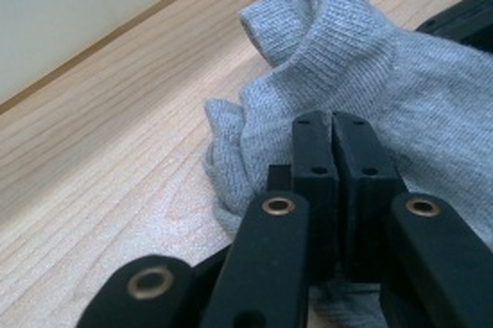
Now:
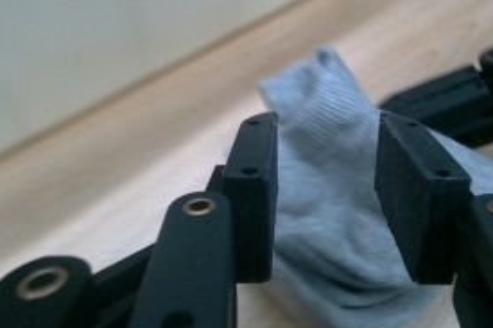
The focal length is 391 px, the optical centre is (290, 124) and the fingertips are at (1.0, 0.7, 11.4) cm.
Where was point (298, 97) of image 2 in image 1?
[295, 24]
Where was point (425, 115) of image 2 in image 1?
[464, 36]
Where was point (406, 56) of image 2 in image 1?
out of view
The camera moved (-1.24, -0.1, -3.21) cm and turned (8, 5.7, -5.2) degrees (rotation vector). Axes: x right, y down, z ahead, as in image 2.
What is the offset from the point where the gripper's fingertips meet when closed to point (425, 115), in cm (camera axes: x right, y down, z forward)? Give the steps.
Same point in image 1: (464, 36)
Lens distortion: small
Corrected for the turn = (464, 36) rotated by (-8, -5.7, 5.2) degrees = (421, 108)
Parallax in y = 108 - 115 = -7 px, too small to triangulate
Estimated depth ~ 11.3 cm
Right of the camera = (x - centre x) * depth / focal length = (425 - 290) * 11.3 / 391 = 3.9 cm
Down from the camera = (y - centre y) * depth / focal length = (115 - 124) * 11.3 / 391 = -0.3 cm
From the fingertips = (right, down, depth) - fingertips = (3.9, -0.3, 11.3) - (1.0, 0.7, 11.4) = (2.9, -1.0, -0.1) cm
Would the fingertips close on that exact spot? maybe
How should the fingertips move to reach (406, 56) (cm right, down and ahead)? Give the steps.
Same point in image 1: out of view, so can't triangulate
Estimated depth ~ 22.3 cm
Right of the camera = (x - centre x) * depth / focal length = (406 - 290) * 22.3 / 391 = 6.6 cm
Down from the camera = (y - centre y) * depth / focal length = (56 - 124) * 22.3 / 391 = -3.9 cm
From the fingertips = (right, down, depth) - fingertips = (6.6, -3.9, 22.3) - (1.0, 0.7, 11.4) = (5.6, -4.6, 10.9) cm
Would the fingertips close on that exact spot? no
